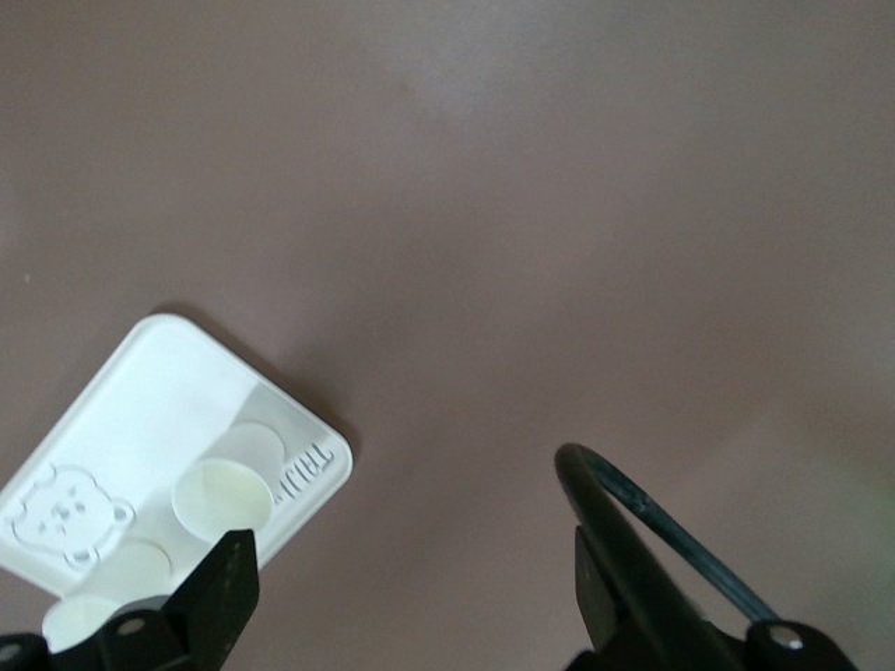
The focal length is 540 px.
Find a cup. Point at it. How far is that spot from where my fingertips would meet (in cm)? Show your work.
Where the fingertips would meet: pixel (414, 534), depth ≈ 16.4 cm
Cup: pixel (221, 495), depth ≈ 41.3 cm
Ahead = object depth - fingertip depth = 41.3 - 16.4 = 24.9 cm
Right of the fingertips ≈ -16.5 cm
Down from the fingertips ≈ 6.1 cm
Total distance = √(ahead² + right² + down²) = √(24.9² + (-16.5)² + 6.1²) = 30.5 cm
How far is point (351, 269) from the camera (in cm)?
44.4
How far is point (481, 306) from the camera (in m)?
0.461
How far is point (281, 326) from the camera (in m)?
0.456
